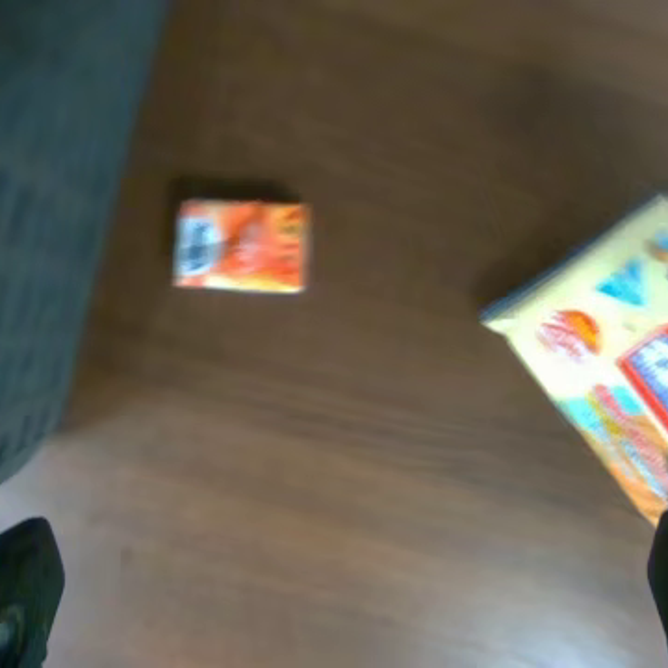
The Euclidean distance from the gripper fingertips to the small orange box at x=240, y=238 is 28.9 cm.
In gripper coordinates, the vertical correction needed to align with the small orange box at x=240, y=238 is 3.4 cm down.
